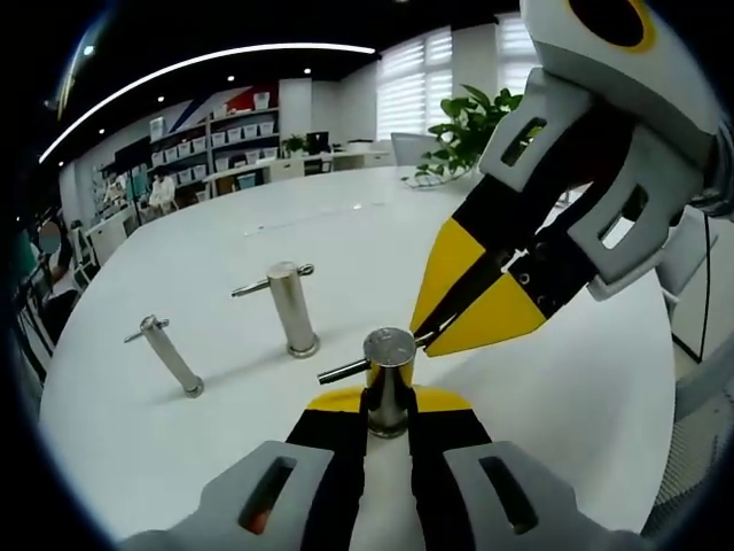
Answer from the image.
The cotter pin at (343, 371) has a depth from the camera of 8cm.
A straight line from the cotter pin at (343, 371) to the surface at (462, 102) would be 81cm long.
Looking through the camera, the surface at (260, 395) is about 13cm away.
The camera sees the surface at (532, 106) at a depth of 6cm.
